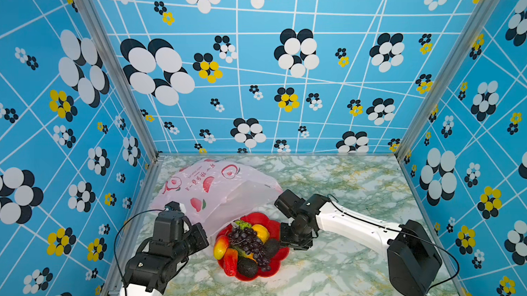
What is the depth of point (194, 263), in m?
0.902
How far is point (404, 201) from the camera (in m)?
1.064
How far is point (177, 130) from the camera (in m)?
1.167
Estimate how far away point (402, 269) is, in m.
0.471
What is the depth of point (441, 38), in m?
0.860
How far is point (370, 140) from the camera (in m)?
1.206
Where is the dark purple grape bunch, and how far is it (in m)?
(246, 238), 0.849 m
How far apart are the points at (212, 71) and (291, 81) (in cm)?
30.2
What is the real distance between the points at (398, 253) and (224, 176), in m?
0.629
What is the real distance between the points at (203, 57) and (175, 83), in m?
0.154
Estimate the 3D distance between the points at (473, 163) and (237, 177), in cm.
79.3
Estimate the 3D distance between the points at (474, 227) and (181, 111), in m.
1.154
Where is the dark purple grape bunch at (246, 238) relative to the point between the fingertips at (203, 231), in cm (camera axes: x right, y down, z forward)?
12.2, 3.8, 8.1
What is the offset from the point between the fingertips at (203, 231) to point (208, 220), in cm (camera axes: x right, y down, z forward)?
-0.8, -1.6, 10.4
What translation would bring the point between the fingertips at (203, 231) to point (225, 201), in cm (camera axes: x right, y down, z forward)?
4.9, -7.9, 12.6
